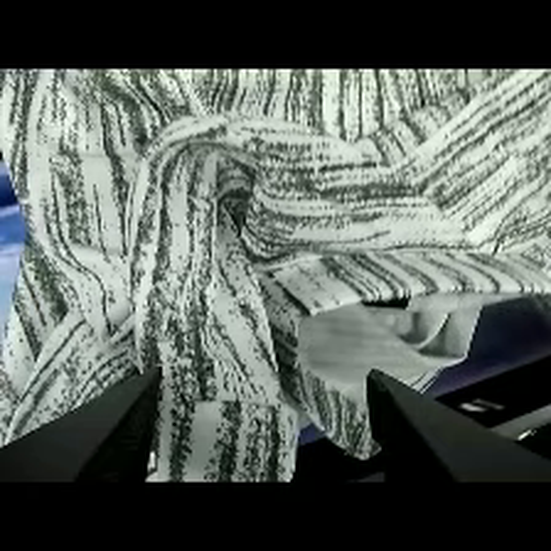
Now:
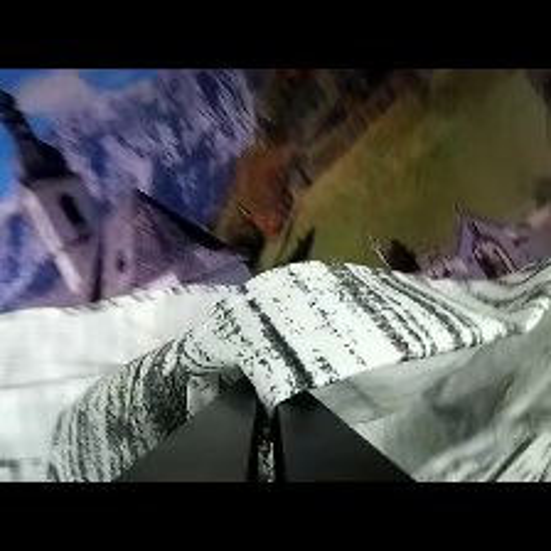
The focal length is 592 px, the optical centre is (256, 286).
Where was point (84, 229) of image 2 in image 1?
out of view
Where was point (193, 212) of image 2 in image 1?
out of view
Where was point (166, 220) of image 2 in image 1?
out of view
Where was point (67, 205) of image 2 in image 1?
out of view
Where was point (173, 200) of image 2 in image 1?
out of view
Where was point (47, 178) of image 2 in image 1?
out of view
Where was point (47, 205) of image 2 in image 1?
out of view
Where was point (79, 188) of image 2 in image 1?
out of view
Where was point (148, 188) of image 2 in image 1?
out of view
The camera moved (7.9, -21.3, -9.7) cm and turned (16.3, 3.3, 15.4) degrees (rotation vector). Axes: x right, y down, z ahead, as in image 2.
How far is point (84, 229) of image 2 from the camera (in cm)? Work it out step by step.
In image 1: out of view, so can't triangulate
Estimated depth ≈ 53.8 cm
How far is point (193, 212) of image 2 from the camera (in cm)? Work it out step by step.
In image 1: out of view, so can't triangulate
Estimated depth ≈ 58.0 cm
